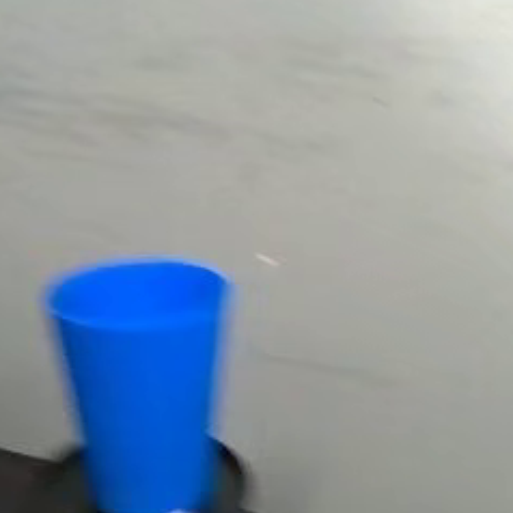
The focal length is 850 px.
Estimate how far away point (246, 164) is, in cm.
67.6
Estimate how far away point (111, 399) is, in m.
0.28
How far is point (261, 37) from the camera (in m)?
0.63
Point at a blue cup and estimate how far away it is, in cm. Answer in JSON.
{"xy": [154, 475], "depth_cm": 29.4}
